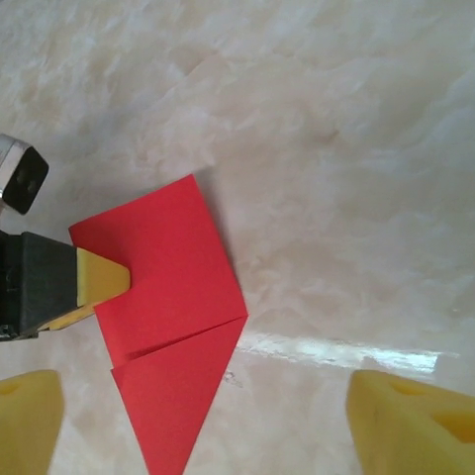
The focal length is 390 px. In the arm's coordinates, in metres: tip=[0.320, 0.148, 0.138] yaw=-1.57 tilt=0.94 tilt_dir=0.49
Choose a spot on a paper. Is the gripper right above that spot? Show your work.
Paper: at (171, 331)
Where the gripper would land: (342, 383)
Offset right in the picture ≈ -0.095 m
Offset up in the picture ≈ 0.031 m
Picture right, in the arm's axes = (cos(yaw), sin(yaw)) = (cos(-1.57), sin(-1.57)) = (0.001, -1.000)
Picture up, in the arm's axes = (-sin(yaw), cos(yaw)) = (1.000, 0.001)
Move = offset right × picture right + offset up × picture up = -0.095 × (0.001, -1.000) + 0.031 × (1.000, 0.001) = (0.031, 0.095) m
Target = tip + move = (0.320, 0.148) + (0.031, 0.095) = (0.351, 0.243) m
Length of the move = √(0.031² + 0.095²) = 0.100 m
Lined up (within 0.02 m)? 0.100 ≥ 0.02, so no
